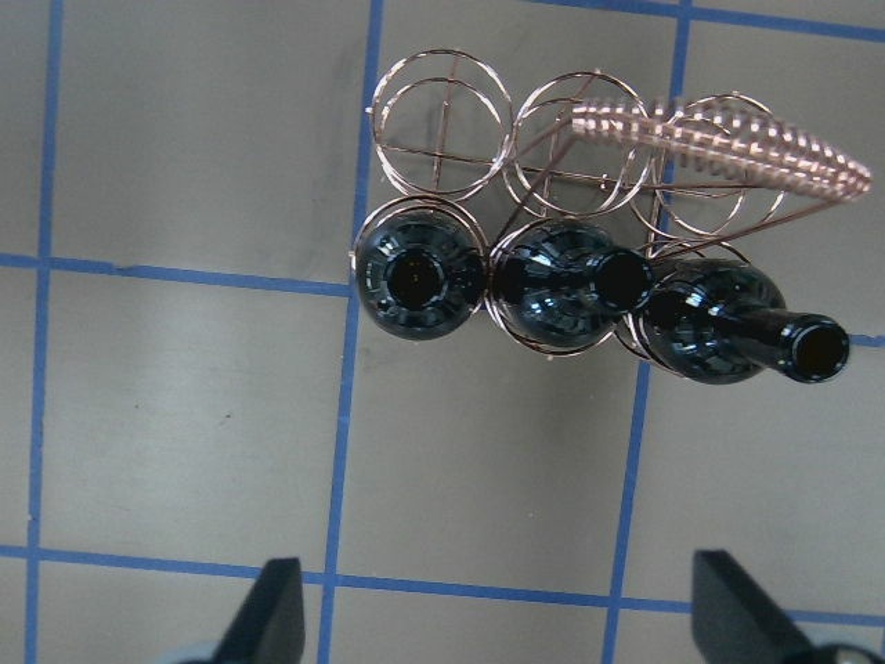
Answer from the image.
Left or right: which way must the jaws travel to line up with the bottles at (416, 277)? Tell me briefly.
The bottles at (416, 277)? left.
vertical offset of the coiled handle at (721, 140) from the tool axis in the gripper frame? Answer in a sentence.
Shift 11.3 centimeters up.
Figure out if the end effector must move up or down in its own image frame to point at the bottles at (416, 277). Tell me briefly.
Up, in the image.
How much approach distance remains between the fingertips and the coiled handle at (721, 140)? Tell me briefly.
Roughly 4.2 centimeters ahead of the tips.
